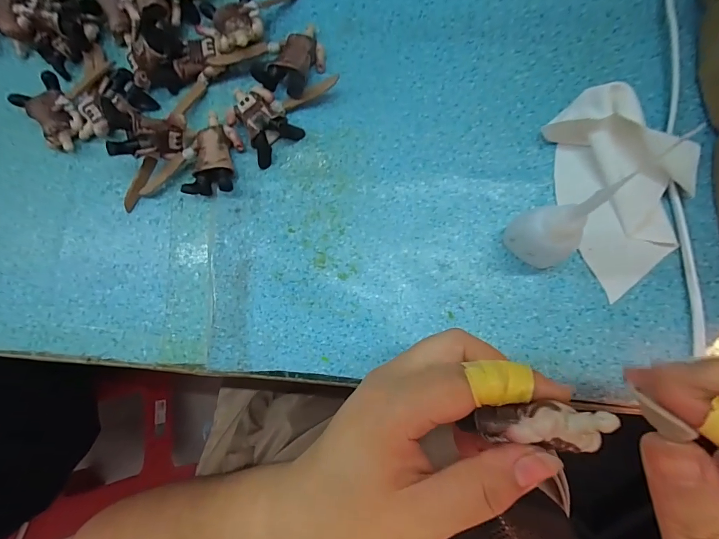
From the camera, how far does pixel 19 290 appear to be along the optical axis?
269 mm

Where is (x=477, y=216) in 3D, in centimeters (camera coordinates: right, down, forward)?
(7.8, -3.5, 23.7)

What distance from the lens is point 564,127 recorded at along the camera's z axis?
225mm

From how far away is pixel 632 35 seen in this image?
240 millimetres

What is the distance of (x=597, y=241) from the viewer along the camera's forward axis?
22.3 cm

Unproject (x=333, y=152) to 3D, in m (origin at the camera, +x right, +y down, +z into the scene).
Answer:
(-0.018, -0.084, 0.256)

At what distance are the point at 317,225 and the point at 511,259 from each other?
0.130 metres

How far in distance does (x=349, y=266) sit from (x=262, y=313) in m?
0.068

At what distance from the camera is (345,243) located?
24.6 centimetres

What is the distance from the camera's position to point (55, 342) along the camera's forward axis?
0.859 feet

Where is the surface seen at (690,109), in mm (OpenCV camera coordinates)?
(209, -101, 227)

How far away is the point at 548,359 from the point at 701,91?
0.193m

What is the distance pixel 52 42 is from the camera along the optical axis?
27.5 cm

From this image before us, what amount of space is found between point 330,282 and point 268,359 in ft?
0.216

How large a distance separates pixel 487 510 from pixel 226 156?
0.249 metres

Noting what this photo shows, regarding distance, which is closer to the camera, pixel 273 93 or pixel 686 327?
pixel 686 327

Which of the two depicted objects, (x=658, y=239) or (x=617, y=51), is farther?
(x=617, y=51)

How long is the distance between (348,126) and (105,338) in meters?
0.231

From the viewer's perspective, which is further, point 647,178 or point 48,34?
point 48,34

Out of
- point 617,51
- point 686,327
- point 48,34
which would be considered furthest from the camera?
point 48,34

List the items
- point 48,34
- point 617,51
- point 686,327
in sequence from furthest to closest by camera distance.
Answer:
point 48,34 → point 617,51 → point 686,327

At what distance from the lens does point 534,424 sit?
12.9 centimetres

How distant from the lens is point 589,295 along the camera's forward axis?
0.723 feet
